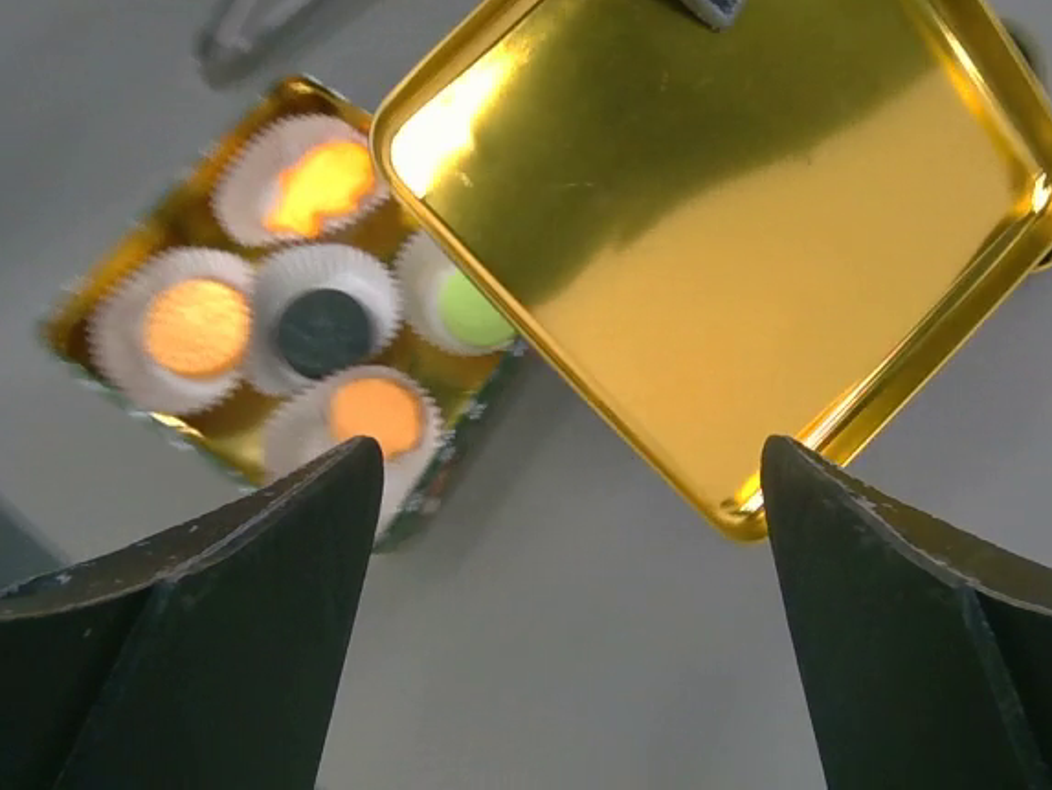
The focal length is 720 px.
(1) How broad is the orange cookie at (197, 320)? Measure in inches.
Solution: 1.9 inches.
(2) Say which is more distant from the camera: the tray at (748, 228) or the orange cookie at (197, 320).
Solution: The orange cookie.
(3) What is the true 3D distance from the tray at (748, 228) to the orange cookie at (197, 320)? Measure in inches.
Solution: 10.1 inches.
